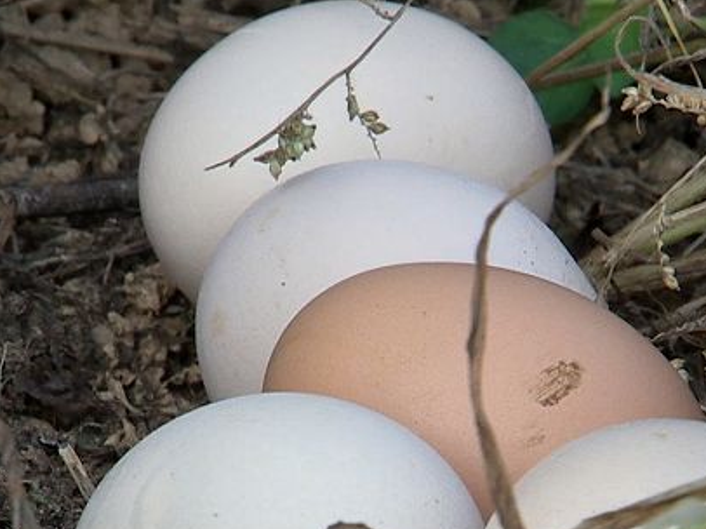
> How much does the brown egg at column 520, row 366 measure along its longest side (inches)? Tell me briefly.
I'd guess 2 inches.
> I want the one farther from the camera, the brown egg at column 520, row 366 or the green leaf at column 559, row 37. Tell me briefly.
I think the green leaf.
